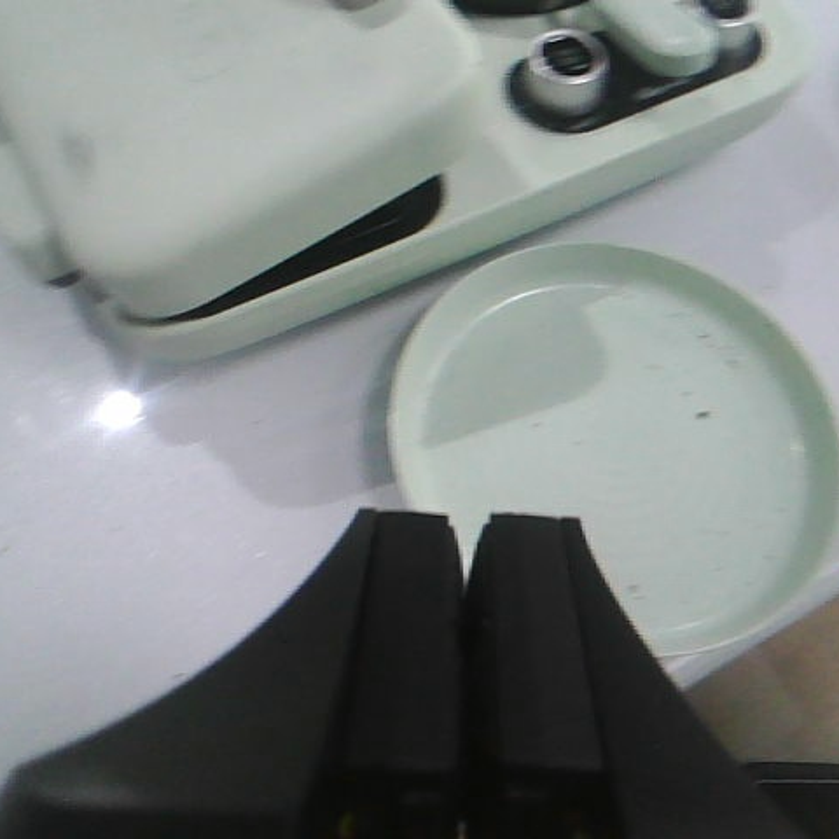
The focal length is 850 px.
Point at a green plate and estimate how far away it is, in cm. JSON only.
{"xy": [598, 383], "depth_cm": 38.1}
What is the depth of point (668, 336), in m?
0.394
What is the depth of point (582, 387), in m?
0.380
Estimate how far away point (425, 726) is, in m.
0.075
